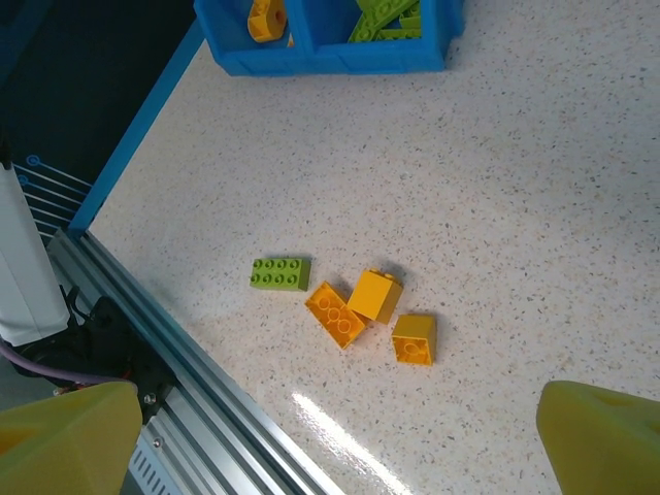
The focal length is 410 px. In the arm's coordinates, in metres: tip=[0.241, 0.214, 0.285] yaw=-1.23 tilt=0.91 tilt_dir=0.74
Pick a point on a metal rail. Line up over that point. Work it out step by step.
Metal rail: pixel (196, 382)
Spot straight below the gripper: (487, 399)
Gap right in the picture ≈ -0.319 m
Gap up in the picture ≈ 0.022 m
Picture right, in the arm's axes = (cos(yaw), sin(yaw)) = (cos(-1.23), sin(-1.23)) = (0.334, -0.942)
Picture up, in the arm's axes = (-sin(yaw), cos(yaw)) = (0.942, 0.334)
Move = gap right × picture right + gap up × picture up = -0.319 × (0.334, -0.942) + 0.022 × (0.942, 0.334) = (-0.086, 0.308) m
Goal = tip + move = (0.241, 0.214) + (-0.086, 0.308) = (0.155, 0.522) m
Distance to move = √((-0.086)² + 0.308²) = 0.320 m
Lined up before moving (within 0.02 m)? 0.320 ≥ 0.02, so no
